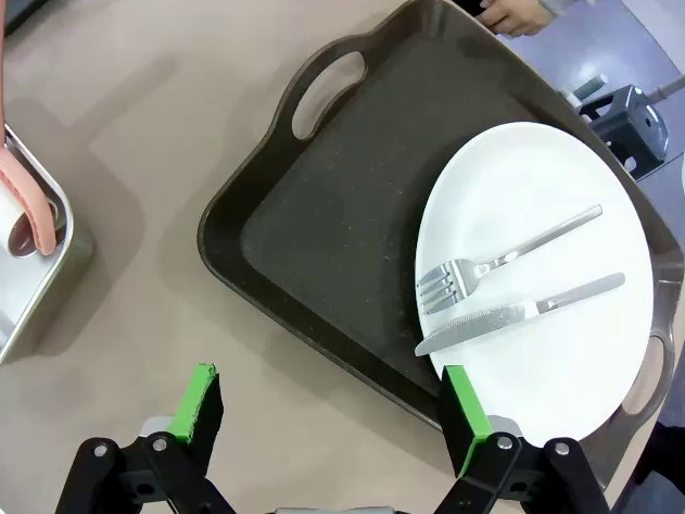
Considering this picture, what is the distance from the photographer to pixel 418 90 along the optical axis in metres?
0.28

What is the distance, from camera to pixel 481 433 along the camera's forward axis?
0.315ft

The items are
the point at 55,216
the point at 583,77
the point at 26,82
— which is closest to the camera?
the point at 55,216

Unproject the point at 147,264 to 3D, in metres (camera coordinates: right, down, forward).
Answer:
(-0.124, 0.004, 0.229)

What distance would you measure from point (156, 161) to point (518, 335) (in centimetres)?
28.3

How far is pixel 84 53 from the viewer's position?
236 millimetres

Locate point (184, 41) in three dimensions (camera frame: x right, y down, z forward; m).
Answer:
(-0.121, -0.165, 0.253)

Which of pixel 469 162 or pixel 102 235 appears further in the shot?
pixel 469 162

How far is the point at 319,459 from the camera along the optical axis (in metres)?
0.23

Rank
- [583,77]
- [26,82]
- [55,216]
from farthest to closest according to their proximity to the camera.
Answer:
[583,77] > [26,82] > [55,216]

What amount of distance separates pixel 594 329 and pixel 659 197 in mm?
1846

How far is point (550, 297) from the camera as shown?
279mm

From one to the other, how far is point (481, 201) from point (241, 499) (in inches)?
10.41

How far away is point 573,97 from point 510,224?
151.1 cm

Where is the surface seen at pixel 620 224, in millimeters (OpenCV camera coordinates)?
(257, -31, 301)

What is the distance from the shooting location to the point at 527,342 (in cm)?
27.2

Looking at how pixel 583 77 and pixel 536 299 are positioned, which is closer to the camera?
pixel 536 299

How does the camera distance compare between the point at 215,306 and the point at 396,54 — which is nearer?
the point at 215,306

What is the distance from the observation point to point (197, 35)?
0.26 m

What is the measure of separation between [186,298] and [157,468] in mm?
165

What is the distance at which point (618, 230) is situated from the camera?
0.991ft

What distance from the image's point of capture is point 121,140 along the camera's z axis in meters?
0.23

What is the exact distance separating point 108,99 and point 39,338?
0.17 metres
